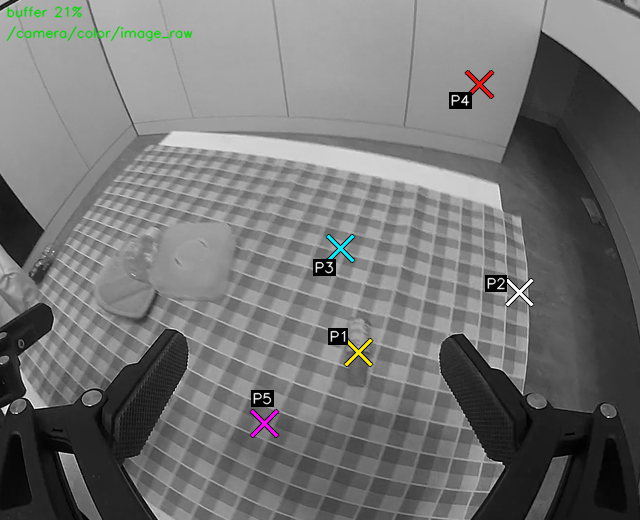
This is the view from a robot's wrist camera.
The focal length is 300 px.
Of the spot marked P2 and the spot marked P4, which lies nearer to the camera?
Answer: The spot marked P2 is closer.
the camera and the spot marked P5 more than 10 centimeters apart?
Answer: yes
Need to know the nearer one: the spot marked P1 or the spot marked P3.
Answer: The spot marked P1 is the nearer one.
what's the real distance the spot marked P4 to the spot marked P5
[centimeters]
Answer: Approximately 113.8 centimeters.
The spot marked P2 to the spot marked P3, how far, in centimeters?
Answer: Just about 19.9 centimeters.
